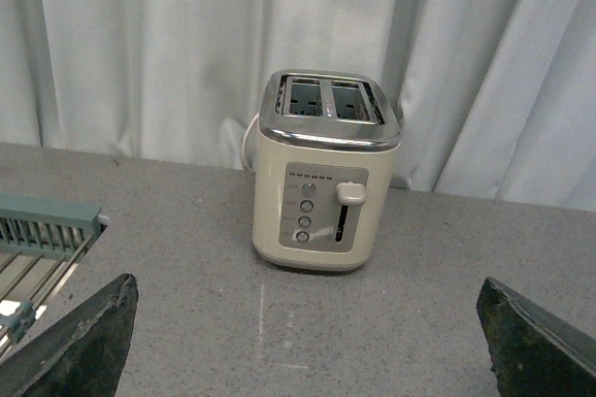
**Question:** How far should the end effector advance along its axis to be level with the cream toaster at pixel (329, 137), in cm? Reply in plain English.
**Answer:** In the gripper's forward direction, the gap from the tips to the cream toaster at pixel (329, 137) measures 30.4cm.

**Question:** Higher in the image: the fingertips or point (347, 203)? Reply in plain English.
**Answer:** Point (347, 203) is higher in the image.

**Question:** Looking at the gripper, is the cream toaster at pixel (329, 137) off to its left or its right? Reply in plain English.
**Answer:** Relative to the gripper, the cream toaster at pixel (329, 137) is on the right.

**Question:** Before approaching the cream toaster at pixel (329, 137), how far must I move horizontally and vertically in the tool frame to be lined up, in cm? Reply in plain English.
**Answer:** In gripper coordinates, pointing the fingers straight at the cream toaster at pixel (329, 137) calls for a shift of 5.2cm to the right and 6.9cm down.

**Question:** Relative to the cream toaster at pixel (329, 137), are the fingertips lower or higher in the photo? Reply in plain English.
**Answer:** The fingertips are lower in the photo.

